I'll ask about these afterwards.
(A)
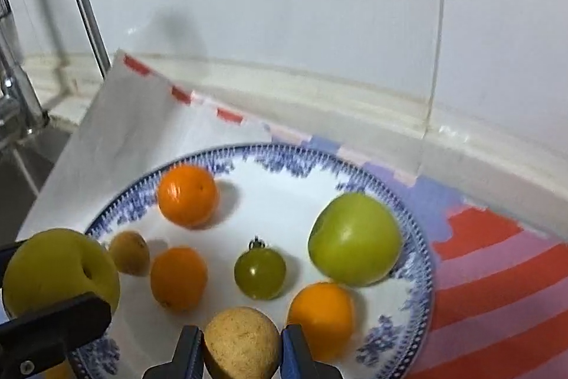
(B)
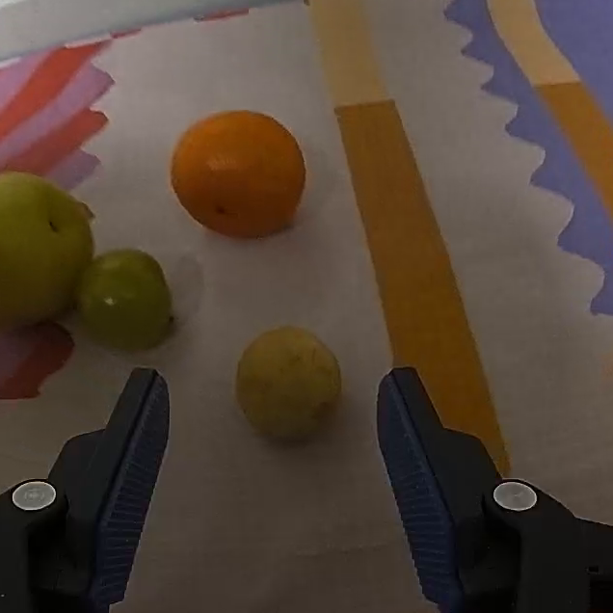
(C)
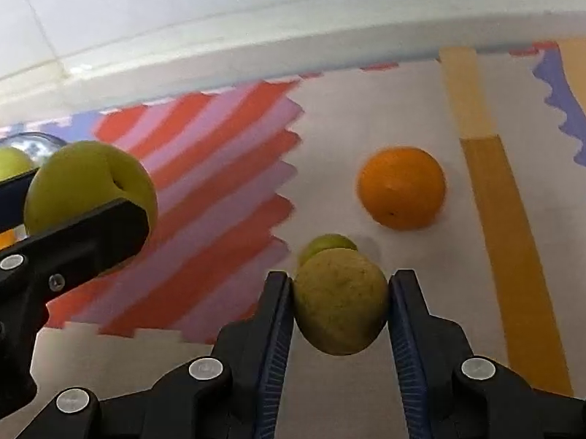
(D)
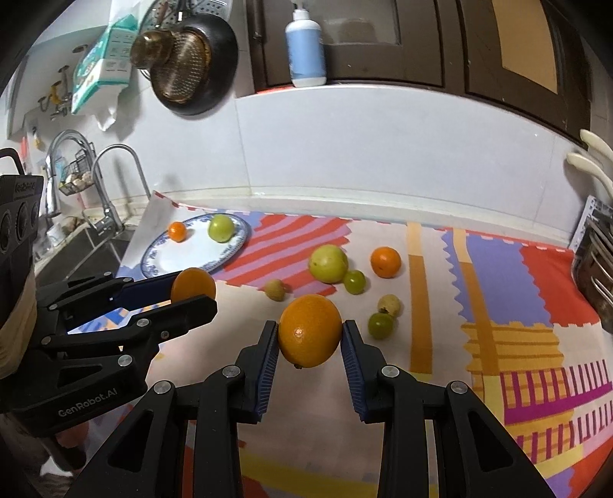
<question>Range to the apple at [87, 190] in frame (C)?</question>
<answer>12.8 cm</answer>
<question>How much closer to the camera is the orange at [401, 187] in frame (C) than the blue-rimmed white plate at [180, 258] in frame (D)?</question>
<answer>18.3 cm</answer>
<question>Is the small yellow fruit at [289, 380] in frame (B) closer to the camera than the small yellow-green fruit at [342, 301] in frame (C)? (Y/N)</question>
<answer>N</answer>
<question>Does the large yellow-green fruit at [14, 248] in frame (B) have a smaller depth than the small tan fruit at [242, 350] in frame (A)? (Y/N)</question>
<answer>N</answer>
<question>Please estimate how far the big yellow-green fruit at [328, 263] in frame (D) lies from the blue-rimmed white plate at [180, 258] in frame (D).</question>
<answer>27.4 cm</answer>
